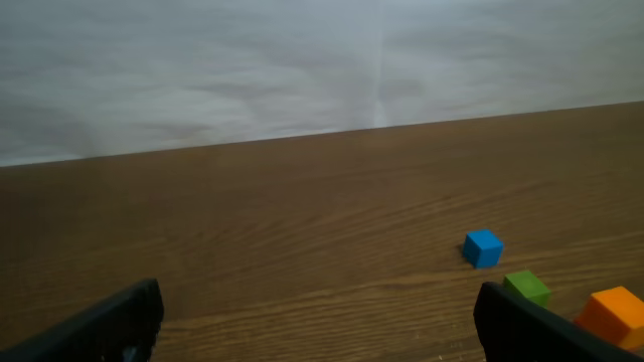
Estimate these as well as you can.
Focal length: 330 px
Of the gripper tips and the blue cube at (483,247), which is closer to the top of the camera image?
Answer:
the blue cube at (483,247)
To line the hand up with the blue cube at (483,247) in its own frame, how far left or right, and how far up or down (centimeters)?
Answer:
right: 15.6 centimeters, down: 13.0 centimeters
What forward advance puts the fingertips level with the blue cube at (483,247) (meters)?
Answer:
0.200 meters
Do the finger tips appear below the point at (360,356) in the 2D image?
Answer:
no
